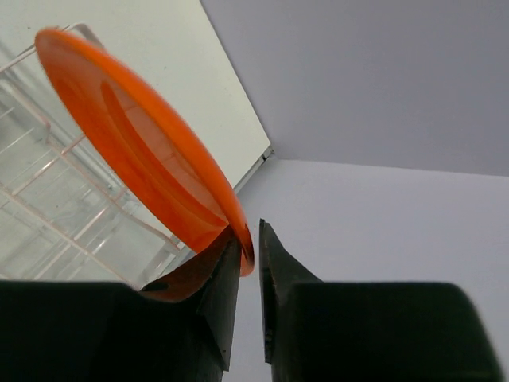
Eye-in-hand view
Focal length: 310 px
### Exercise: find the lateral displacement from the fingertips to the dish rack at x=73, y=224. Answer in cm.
Left: 24.7 cm.

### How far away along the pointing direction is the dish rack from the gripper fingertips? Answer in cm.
About 14.7 cm.

